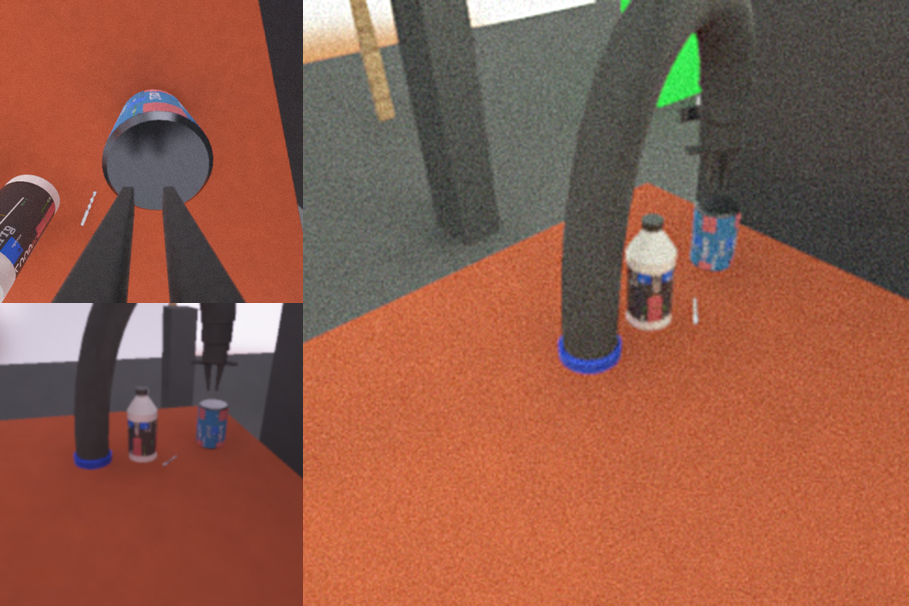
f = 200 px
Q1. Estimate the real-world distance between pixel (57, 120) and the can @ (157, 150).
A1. 15.3 cm

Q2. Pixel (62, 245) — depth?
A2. 30.6 cm

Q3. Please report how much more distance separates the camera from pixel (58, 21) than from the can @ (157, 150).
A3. 6.4 cm

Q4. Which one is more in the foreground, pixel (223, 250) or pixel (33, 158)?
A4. Pixel (33, 158)

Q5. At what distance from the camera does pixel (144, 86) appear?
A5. 21.7 cm

